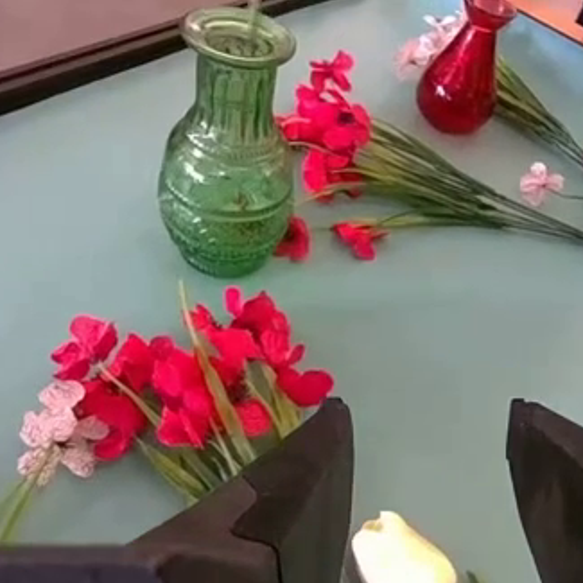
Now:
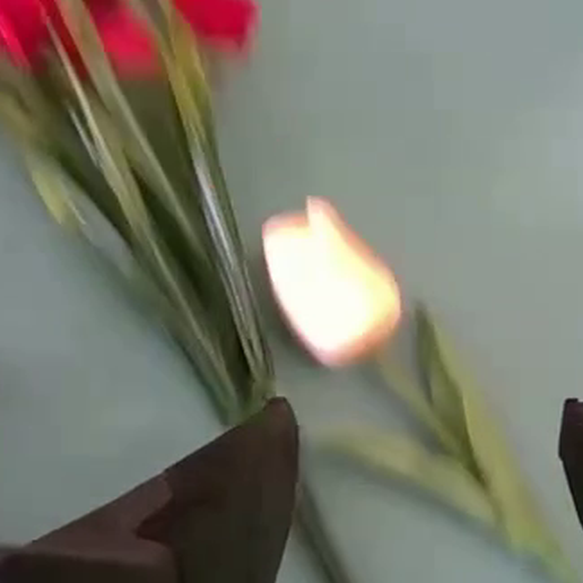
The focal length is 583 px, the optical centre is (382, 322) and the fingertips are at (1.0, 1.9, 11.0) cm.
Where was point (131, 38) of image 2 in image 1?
[257, 414]
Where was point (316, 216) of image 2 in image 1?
[390, 524]
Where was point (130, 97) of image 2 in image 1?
[256, 453]
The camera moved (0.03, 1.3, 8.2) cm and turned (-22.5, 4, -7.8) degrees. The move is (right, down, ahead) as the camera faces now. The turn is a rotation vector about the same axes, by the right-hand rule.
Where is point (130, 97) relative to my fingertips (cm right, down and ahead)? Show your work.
In image 1: (256, 453)
Lens distortion: small
With the camera's turn undone = (256, 453) rotated by (22.5, -4, 7.8) degrees = (212, 200)
Disparity in y = 200 - 97 = 103 px
Pixels from centre = 200 - 322 = -122 px
Depth = (focal length * move down - pixels from centre * move ahead) / disparity = (583 * 1.3 - (-122) * 8.2) / 103 = (757.9 - (-1000.4)) / 103 = 1758.3 / 103 = 17.1 cm
Right of the camera = (x - centre x) * depth / focal length = (130 - 382) * 17.1 / 583 = -7.4 cm
Down from the camera = (y - centre y) * depth / focal length = (97 - 322) * 17.1 / 583 = -6.6 cm
From the fingertips = (right, down, depth) - fingertips = (-7.4, -6.6, 17.1) - (1.0, 1.9, 11.0) = (-8.4, -8.5, 6.1) cm
If I closed now, would that point be between the fingertips? no
